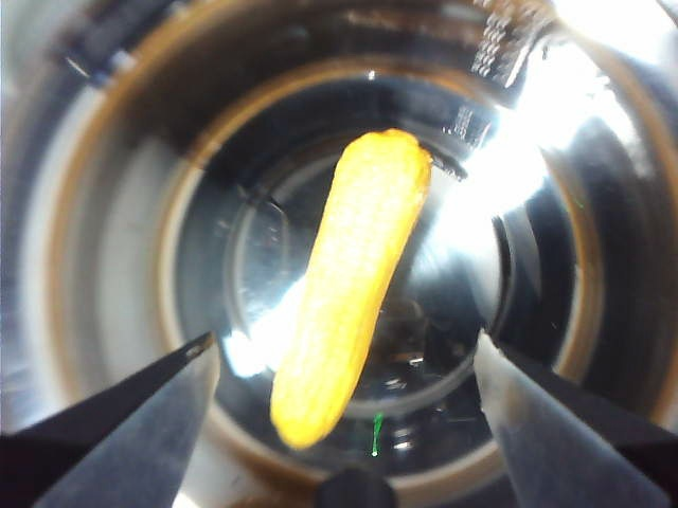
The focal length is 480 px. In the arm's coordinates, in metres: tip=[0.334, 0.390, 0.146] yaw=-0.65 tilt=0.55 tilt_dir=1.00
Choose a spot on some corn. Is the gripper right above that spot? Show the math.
Corn: pixel (355, 279)
Where the gripper would land: (351, 342)
Gap right in the image ~ 0.001 m
Gap up in the image ~ 0.023 m
Image right, in the arm's axes = (cos(yaw), sin(yaw)) = (cos(-0.65), sin(-0.65)) = (0.796, -0.605)
Image up, in the arm's axes = (-sin(yaw), cos(yaw)) = (0.605, 0.796)
Move = gap right * image right + gap up * image up = 0.001 * (0.796, -0.605) + 0.023 * (0.605, 0.796) = (0.015, 0.018) m
Target = tip + move = (0.334, 0.390) + (0.015, 0.018) = (0.349, 0.408) m
Distance to move = sqrt(0.015**2 + 0.018**2) = 0.023 m
Lined up (within 0.02 m)? 0.023 >= 0.02, so no
